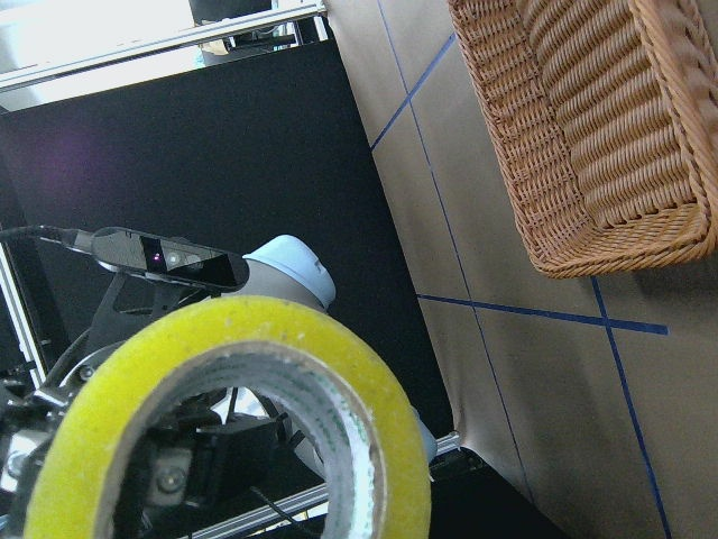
Tell me the distance from the viewpoint to pixel (329, 102). (in metres)
Answer: 1.33 m
Tell me the distance from the camera to pixel (40, 511). (in metres)
Answer: 0.11 m
Say the depth of pixel (74, 437). (in metres)
Answer: 0.12 m
